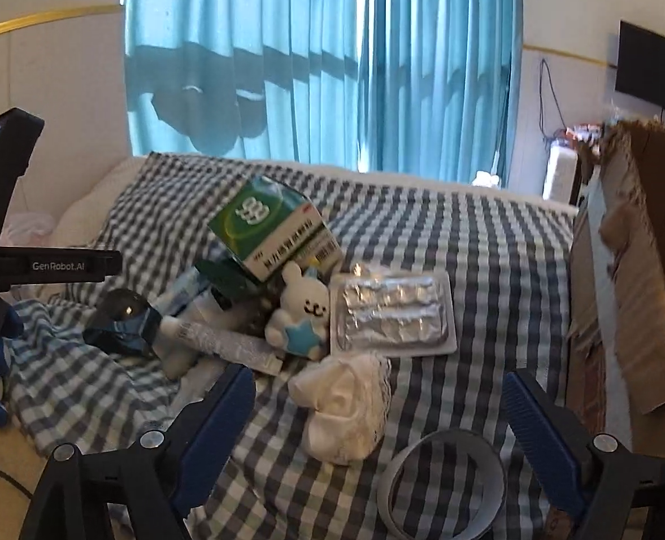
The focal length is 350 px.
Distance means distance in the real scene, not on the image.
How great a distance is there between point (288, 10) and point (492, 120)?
4.317ft

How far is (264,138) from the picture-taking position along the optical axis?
1.258 m

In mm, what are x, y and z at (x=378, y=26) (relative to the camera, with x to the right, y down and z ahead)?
(235, -1504, 1765)

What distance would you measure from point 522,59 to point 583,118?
48.6cm

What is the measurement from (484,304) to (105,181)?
80.2 centimetres

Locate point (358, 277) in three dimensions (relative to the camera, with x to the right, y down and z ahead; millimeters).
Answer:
(21, 6, 289)

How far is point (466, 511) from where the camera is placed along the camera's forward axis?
0.180 metres

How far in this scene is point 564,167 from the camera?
1.314 metres

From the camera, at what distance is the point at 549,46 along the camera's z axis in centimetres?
135.7

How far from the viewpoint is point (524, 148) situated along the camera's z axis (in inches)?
67.48

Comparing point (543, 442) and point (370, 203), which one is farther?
point (370, 203)

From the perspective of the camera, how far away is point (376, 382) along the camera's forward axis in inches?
8.53

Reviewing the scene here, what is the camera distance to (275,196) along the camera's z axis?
0.301 metres

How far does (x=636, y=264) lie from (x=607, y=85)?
6.704ft

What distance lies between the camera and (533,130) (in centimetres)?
163.8

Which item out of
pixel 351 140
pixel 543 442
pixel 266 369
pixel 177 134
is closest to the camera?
pixel 543 442

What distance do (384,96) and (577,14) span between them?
1.327 meters

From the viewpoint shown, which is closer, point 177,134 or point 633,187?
point 633,187

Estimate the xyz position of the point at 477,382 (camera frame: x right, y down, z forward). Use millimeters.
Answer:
(104, 83, 231)

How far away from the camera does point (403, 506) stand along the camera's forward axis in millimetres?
186

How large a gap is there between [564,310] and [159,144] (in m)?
1.091

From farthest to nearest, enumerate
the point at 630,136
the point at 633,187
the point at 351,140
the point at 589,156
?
the point at 351,140
the point at 589,156
the point at 630,136
the point at 633,187

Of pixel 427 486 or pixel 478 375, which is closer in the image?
pixel 427 486
